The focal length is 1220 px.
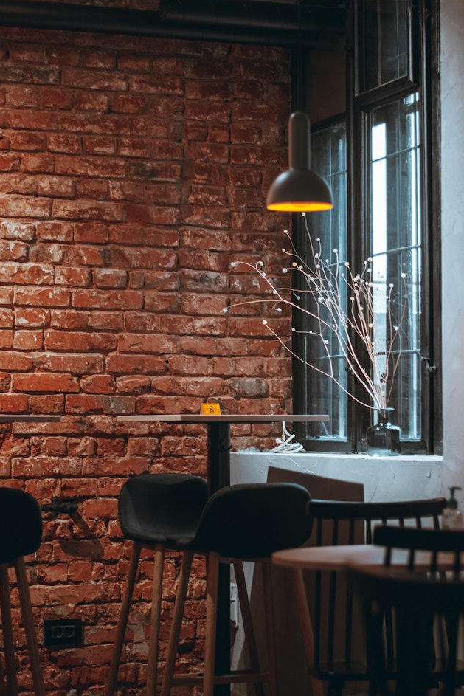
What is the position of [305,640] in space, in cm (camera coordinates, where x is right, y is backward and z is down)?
(26, -436, 104)

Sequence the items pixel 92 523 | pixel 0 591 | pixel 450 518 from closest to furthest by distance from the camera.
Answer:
1. pixel 450 518
2. pixel 0 591
3. pixel 92 523

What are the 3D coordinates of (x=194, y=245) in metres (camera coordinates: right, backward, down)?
(-0.18, -5.75, -0.48)

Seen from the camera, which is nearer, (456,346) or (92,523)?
(456,346)

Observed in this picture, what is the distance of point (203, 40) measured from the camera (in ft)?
18.7

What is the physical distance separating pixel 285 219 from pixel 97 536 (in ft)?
5.75

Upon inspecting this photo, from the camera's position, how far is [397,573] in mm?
2854

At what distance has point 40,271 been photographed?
5.49 m

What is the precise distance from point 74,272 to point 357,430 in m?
1.45

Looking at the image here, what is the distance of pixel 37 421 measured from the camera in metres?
4.41

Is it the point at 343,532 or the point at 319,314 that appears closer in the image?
the point at 343,532

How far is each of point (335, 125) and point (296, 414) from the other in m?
1.38

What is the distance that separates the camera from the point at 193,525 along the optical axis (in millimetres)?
5009

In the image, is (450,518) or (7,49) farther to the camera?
(7,49)

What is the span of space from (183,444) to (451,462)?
1957mm

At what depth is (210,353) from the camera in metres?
5.75

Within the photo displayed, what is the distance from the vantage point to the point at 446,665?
326 centimetres

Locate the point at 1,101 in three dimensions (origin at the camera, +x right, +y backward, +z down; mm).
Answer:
(-1022, -5473, -1092)

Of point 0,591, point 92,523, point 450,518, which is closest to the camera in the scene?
point 450,518

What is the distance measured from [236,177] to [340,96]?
0.63 metres

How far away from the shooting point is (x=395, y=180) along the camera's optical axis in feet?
16.7

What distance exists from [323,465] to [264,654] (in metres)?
0.92

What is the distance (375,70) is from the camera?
5273 millimetres
